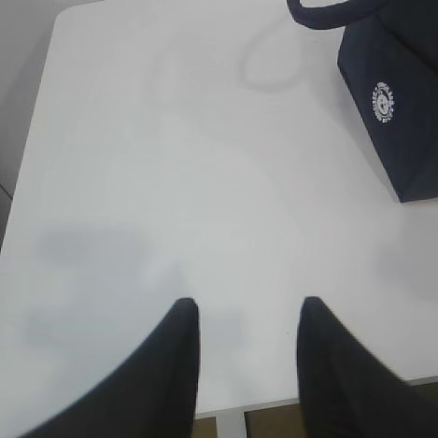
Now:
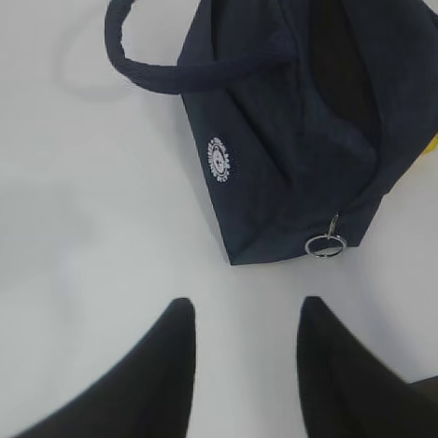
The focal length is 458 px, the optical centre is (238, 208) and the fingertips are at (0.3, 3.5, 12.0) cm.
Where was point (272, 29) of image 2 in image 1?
out of view
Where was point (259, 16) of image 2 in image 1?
out of view
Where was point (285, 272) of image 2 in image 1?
out of view
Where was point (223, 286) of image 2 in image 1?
[394, 222]
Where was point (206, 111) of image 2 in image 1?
[368, 63]
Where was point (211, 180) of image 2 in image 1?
[376, 127]
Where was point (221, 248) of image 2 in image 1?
[390, 191]
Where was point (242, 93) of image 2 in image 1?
[400, 23]
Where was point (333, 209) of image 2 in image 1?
out of view
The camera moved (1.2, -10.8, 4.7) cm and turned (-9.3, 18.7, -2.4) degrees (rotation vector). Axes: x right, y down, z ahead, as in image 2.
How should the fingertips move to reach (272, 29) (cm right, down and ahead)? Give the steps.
Same point in image 1: out of view, so can't triangulate
Estimated depth ≈ 25.9 cm
Right of the camera = (x - centre x) × depth / focal length = (272 - 238) × 25.9 / 458 = 1.9 cm
Down from the camera = (y - centre y) × depth / focal length = (29 - 208) × 25.9 / 458 = -10.1 cm
From the fingertips = (right, down, depth) - fingertips = (1.9, -10.1, 25.9) - (0.3, 3.5, 12.0) = (1.6, -13.6, 13.9) cm
Is that point where the fingertips would close? no
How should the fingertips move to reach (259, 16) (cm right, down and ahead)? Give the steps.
Same point in image 1: out of view, so can't triangulate
Estimated depth ≈ 26.6 cm
Right of the camera = (x - centre x) × depth / focal length = (259 - 238) × 26.6 / 458 = 1.2 cm
Down from the camera = (y - centre y) × depth / focal length = (16 - 208) × 26.6 / 458 = -11.2 cm
From the fingertips = (right, down, depth) - fingertips = (1.2, -11.2, 26.6) - (0.3, 3.5, 12.0) = (0.9, -14.7, 14.6) cm
Is that point where the fingertips would close? no
